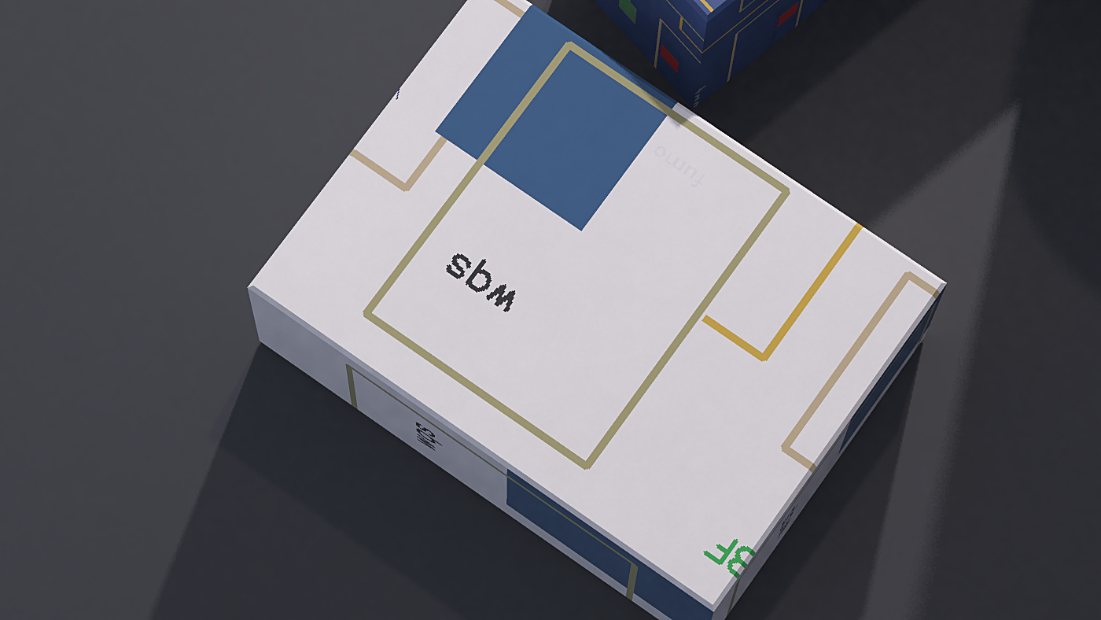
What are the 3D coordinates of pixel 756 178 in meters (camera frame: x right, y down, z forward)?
(0.037, -0.024, 0.672)

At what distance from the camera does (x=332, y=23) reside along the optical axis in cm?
71.8

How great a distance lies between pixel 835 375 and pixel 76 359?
145mm

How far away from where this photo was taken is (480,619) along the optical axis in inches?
27.03

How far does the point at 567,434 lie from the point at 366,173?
60 millimetres

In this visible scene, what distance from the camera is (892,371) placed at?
681mm

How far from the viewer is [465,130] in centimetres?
67.4

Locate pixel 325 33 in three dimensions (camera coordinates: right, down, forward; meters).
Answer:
(-0.043, -0.053, 0.718)

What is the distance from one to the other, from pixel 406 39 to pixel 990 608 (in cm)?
15.6

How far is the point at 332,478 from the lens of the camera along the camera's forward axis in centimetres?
69.4

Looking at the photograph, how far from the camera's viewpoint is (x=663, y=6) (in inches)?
26.92

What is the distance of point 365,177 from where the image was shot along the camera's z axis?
67.1 centimetres

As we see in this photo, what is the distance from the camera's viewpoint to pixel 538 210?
0.670 metres

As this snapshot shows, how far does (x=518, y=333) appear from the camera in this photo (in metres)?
0.663

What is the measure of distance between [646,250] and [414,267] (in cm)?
4.2

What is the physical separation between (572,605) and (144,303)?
9.9cm

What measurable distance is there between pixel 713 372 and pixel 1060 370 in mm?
78

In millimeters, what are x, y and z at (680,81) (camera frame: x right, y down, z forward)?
(25, -43, 708)
